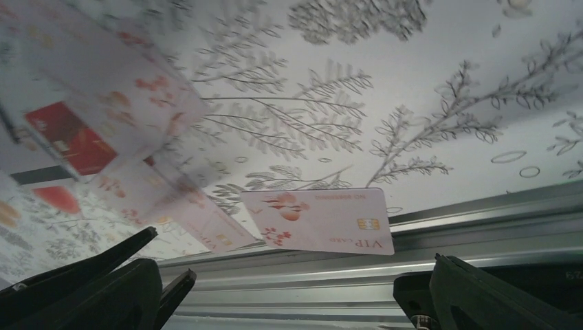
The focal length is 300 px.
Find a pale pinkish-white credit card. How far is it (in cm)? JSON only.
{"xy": [333, 220], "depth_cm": 17.0}
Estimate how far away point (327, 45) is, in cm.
10.9
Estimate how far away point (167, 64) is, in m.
0.136
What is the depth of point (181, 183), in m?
0.191
